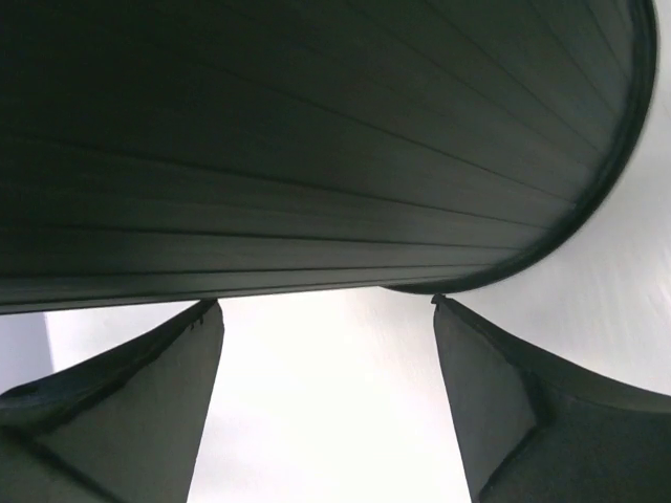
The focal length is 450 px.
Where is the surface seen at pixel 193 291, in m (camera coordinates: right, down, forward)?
(-0.035, 0.010, 0.110)

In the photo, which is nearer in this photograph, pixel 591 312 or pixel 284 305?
pixel 591 312

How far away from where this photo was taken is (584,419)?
0.206 ft

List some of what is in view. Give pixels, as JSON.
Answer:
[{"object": "container", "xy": [254, 157]}]

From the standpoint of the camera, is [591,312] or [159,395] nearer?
[159,395]

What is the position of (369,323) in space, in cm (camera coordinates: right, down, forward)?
(2.4, 5.2, 32.8)

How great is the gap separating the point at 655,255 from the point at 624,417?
220 millimetres

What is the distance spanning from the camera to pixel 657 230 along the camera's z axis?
23.1cm

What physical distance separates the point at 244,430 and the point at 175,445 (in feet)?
1.065

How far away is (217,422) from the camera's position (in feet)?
1.392

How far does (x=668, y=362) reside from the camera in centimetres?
22.9

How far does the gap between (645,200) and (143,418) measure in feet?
0.830

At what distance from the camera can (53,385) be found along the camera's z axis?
0.078 metres

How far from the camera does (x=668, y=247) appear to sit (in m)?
0.229

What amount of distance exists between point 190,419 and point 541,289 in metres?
0.216

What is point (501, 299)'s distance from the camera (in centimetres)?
27.4

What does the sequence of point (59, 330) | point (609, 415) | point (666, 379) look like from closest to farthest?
point (609, 415)
point (666, 379)
point (59, 330)

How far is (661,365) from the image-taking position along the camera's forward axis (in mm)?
231
